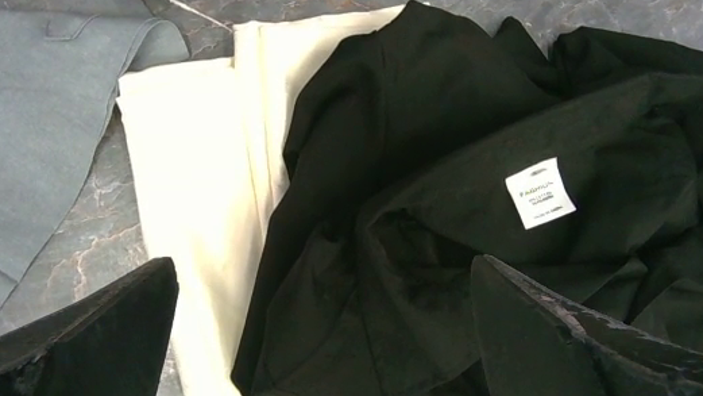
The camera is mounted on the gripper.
For the cream cloth located at (200, 214) to line up with the gripper, a person would need to move it in this view to the right.
Carrying the black fabric located at (456, 175) to the cream cloth located at (200, 214) means a horizontal move to the left in the frame.
